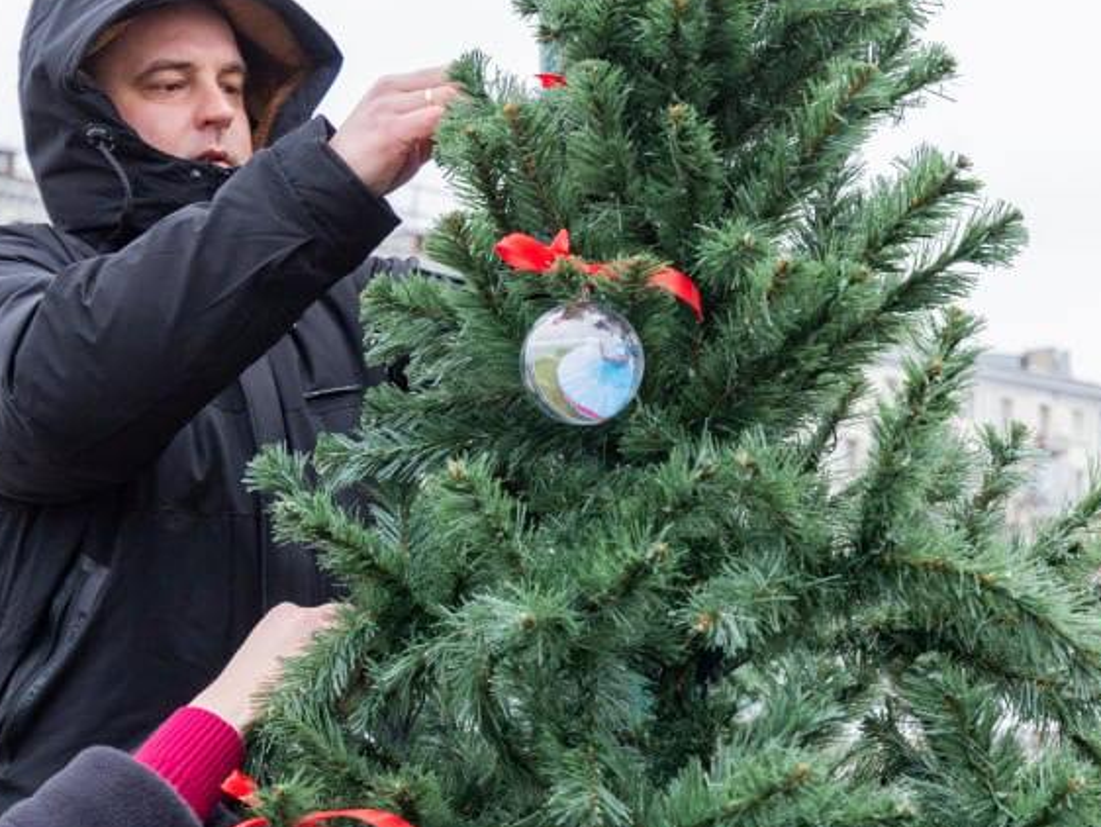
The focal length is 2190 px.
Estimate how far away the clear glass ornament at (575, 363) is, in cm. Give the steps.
Edge pixels: (583, 300), (583, 427)
Physical span ~ 9.4 cm
Span in pixels = 427 - 300 = 127 px
Depth = focal length * physical span / span in pixels = 2190 * 9.4 / 127 = 162.1 cm
